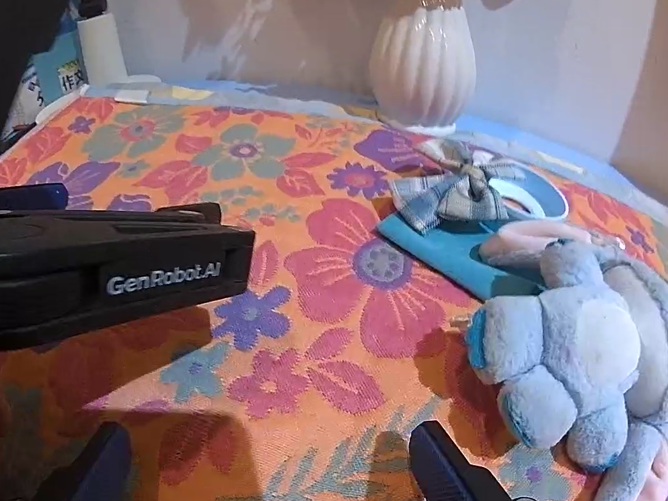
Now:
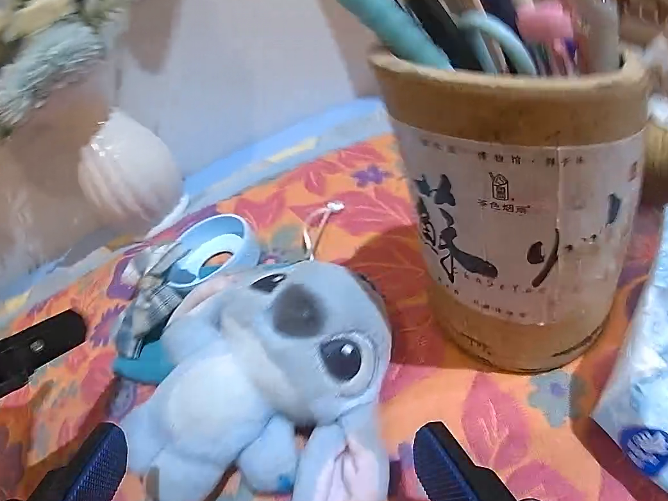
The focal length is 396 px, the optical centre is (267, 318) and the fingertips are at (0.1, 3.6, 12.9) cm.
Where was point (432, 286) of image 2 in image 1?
out of view
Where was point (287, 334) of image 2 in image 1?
out of view
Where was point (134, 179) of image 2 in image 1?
[449, 76]
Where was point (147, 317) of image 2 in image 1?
[469, 206]
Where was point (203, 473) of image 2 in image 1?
[571, 414]
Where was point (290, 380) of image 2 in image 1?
out of view
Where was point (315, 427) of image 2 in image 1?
[641, 422]
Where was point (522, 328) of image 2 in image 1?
out of view
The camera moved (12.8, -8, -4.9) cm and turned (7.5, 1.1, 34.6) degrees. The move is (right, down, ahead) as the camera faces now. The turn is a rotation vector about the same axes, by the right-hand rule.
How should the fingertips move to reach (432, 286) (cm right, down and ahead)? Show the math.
Same point in image 1: out of view, so can't triangulate
Estimated depth ≈ 15.7 cm
Right of the camera ≈ 7.0 cm
Down from the camera ≈ -1.4 cm
Offset = (right, down, depth) - fingertips = (7.0, -1.4, 15.7) - (0.1, 3.6, 12.9) = (6.9, -5.0, 2.8) cm
Between the fingers? no
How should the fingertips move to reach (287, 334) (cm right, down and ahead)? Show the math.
Same point in image 1: out of view, so can't triangulate
Estimated depth ≈ 14.3 cm
Right of the camera = (x - centre x) * depth / focal length = (287 - 267) * 14.3 / 396 = 0.7 cm
Down from the camera = (y - centre y) * depth / focal length = (334 - 318) * 14.3 / 396 = 0.6 cm
Offset = (right, down, depth) - fingertips = (0.7, 0.6, 14.3) - (0.1, 3.6, 12.9) = (0.6, -3.0, 1.4) cm
Between the fingers? no
